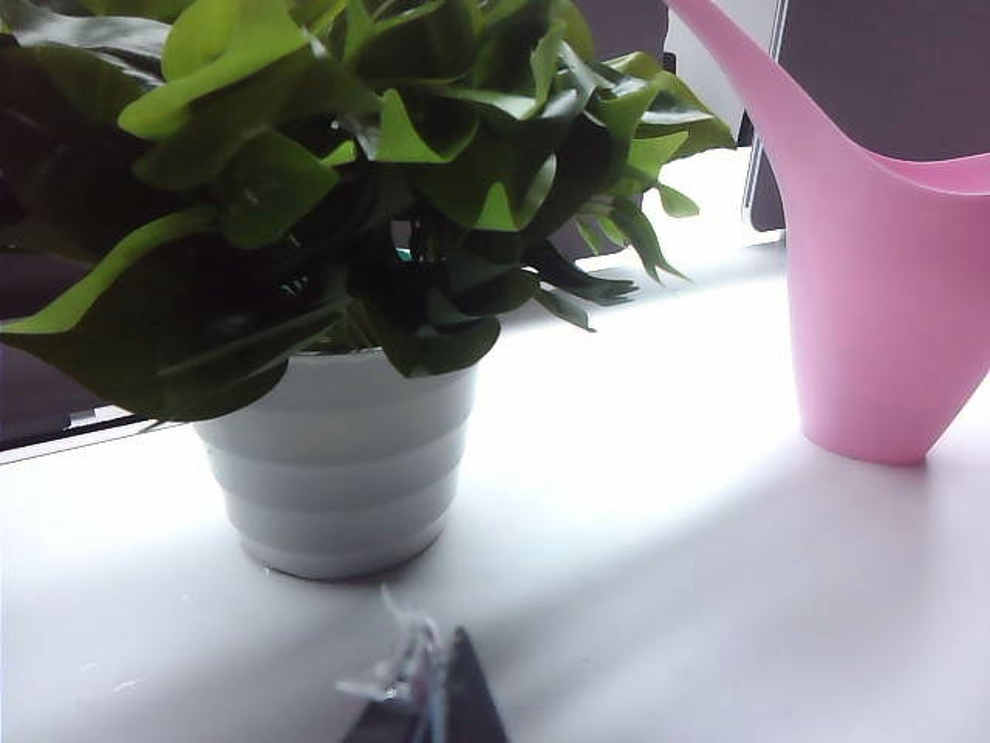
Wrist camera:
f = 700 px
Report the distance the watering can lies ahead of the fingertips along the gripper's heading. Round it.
Around 30 cm forward.
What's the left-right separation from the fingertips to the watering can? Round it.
It's 21 cm to the right.
